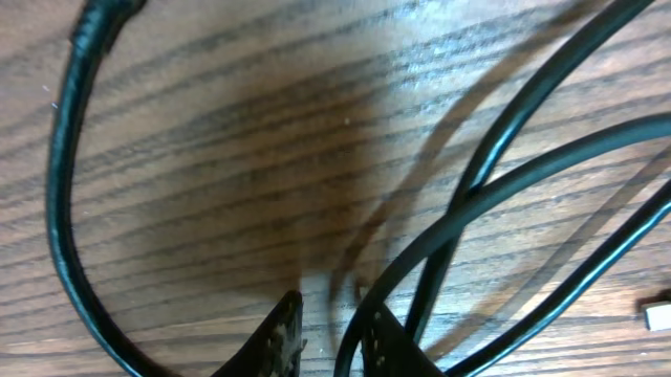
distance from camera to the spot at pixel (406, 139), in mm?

Roughly 89 mm.

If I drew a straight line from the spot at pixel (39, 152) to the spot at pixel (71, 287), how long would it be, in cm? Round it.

About 4 cm, straight-line.

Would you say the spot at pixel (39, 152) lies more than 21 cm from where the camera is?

no

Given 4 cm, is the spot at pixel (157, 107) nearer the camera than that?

no

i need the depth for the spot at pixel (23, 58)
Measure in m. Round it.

Roughly 0.09 m.

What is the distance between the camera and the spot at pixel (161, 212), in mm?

About 95 mm from the camera.

